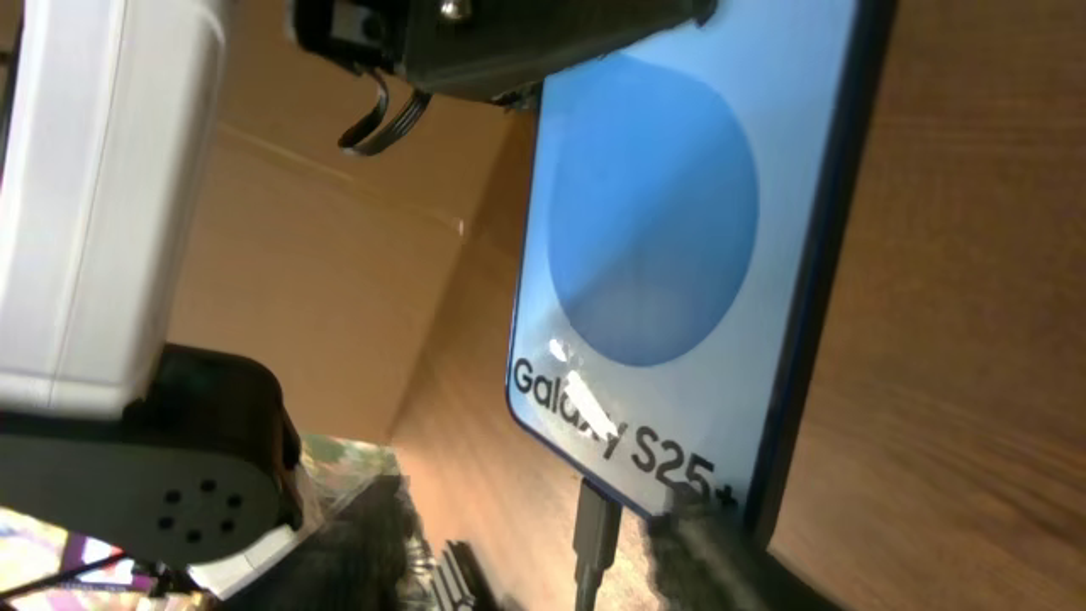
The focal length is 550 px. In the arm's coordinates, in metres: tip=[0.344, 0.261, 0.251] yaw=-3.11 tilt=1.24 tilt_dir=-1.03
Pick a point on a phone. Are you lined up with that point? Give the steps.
Phone: at (703, 128)
Spot straight below the gripper: (635, 520)
Offset right in the image: about 0.044 m
Offset up in the image: about 0.057 m
Image right, in the arm's axes = (cos(yaw), sin(yaw)) = (cos(-3.11), sin(-3.11)) = (-1.000, -0.032)
Image up, in the arm's axes = (-sin(yaw), cos(yaw)) = (0.032, -1.000)
Move = offset right * image right + offset up * image up = 0.044 * (-1.000, -0.032) + 0.057 * (0.032, -1.000) = (-0.042, -0.058) m
Target = tip + move = (0.344, 0.261) + (-0.042, -0.058) = (0.302, 0.203) m
Distance to move = sqrt((-0.042)^2 + (-0.058)^2) = 0.072 m
Lined up (within 0.02 m)? 0.072 >= 0.02, so no
